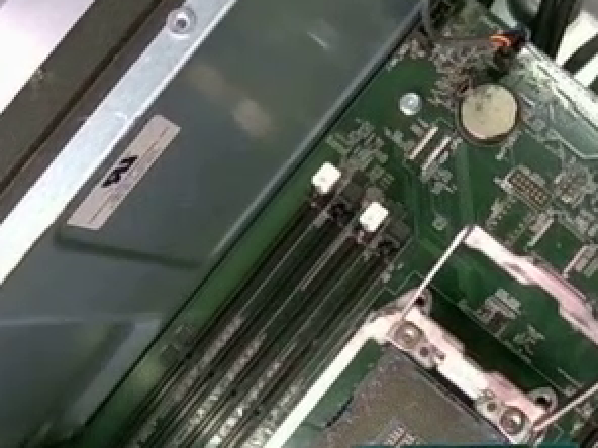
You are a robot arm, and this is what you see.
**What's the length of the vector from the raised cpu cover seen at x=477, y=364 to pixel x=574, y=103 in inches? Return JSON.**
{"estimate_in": 3.9}

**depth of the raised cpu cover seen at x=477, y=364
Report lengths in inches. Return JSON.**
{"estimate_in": 10.4}

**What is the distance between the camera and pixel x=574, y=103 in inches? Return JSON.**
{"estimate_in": 10.8}

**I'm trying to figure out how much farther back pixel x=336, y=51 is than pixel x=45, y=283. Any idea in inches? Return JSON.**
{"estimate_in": 2.0}

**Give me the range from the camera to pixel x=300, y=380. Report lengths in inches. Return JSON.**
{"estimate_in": 11.0}

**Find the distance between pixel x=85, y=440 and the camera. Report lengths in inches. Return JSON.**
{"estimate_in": 11.4}

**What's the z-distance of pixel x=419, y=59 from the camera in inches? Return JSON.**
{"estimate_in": 11.2}

